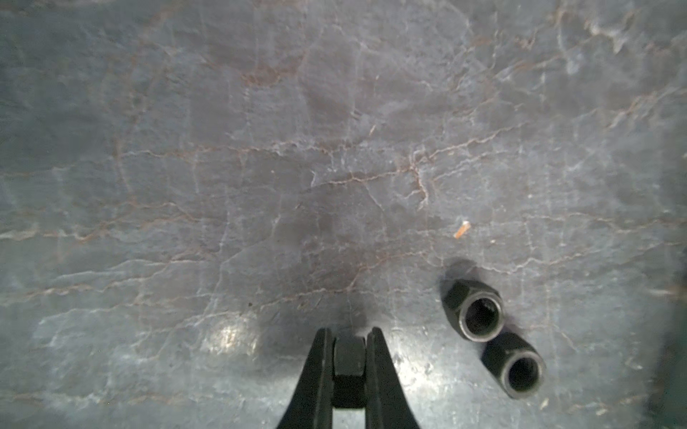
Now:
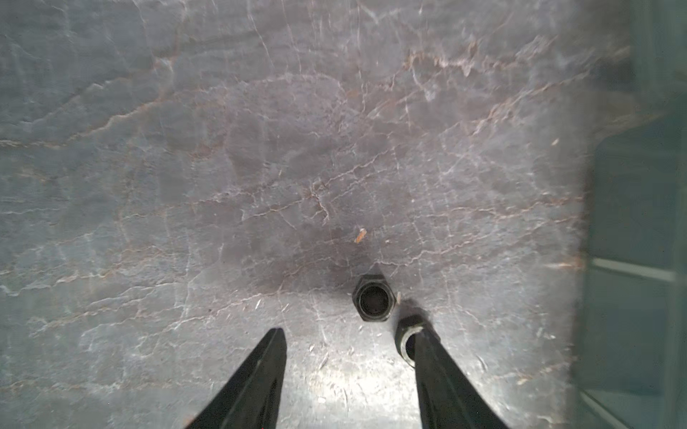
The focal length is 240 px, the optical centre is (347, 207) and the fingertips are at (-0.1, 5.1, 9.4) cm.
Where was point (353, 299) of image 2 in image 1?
[450, 308]
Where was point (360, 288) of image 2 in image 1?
[470, 298]
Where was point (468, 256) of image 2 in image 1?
[576, 271]
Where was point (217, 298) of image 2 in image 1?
[262, 289]
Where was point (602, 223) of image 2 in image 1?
out of view
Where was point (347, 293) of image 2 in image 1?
[435, 299]
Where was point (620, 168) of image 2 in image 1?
out of view
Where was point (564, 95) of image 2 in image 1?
out of view
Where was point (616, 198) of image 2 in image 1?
out of view
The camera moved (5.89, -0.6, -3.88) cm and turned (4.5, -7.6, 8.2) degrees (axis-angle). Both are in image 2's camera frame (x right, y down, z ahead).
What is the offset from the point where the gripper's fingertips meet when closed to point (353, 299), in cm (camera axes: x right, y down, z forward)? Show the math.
Same point in image 1: (450, 308)
Lens distortion: small
Without the rotation = (450, 308) rotated by (-4.5, 7.6, -8.2) degrees = (512, 319)
Parallax in x = 512 - 353 = 159 px
Pixels from centre = 512 - 347 = 165 px
Depth = (focal length * move right - pixels from centre * move ahead) / parallax = (240 * 5.89 - 165 * (-3.88)) / 159 = (1413.6 - (-640.2)) / 159 = 2053.8 / 159 = 12.9 cm
Right of the camera: about 0.3 cm
Down from the camera: about 4.6 cm
Offset = (right, down, depth) - fingertips = (0.3, 4.6, 12.9) - (-0.1, 5.1, 9.4) = (0.4, -0.5, 3.5) cm
Between the fingers? no
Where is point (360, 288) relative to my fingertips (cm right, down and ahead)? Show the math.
Same point in image 1: (470, 298)
Lens distortion: small
Without the rotation = (470, 298) rotated by (-4.5, 7.6, -8.2) degrees = (534, 306)
Parallax in x = 534 - 360 = 174 px
Pixels from centre = 534 - 347 = 187 px
Depth = (focal length * move right - pixels from centre * move ahead) / parallax = (240 * 5.89 - 187 * (-3.88)) / 174 = (1413.6 - (-725.56)) / 174 = 2139.16 / 174 = 12.3 cm
Right of the camera: about 0.7 cm
Down from the camera: about 3.9 cm
Offset = (right, down, depth) - fingertips = (0.7, 3.9, 12.3) - (-0.1, 5.1, 9.4) = (0.8, -1.2, 2.9) cm
Between the fingers? no
